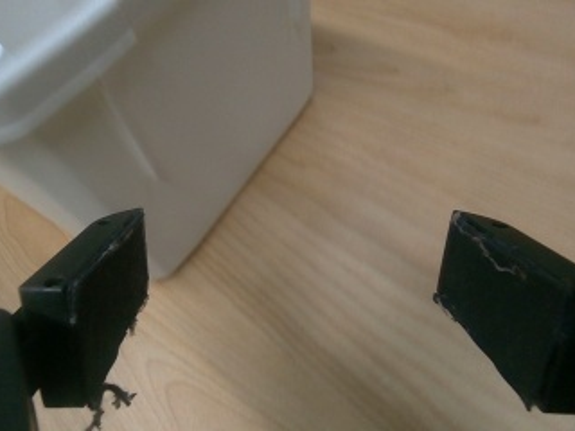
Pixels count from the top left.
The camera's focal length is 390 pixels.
Find any bin wall and give the pixel. (Use 'absent' if it's out of view.)
Answer: (216, 108)
I'm trying to figure out if the surface at (223, 334) or the surface at (47, 58) is closer to the camera. Which?
Answer: the surface at (47, 58)
Work out which of the surface at (505, 387) and the surface at (36, 309) is closer to the camera.
Answer: the surface at (36, 309)
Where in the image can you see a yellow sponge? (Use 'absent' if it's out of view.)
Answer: absent
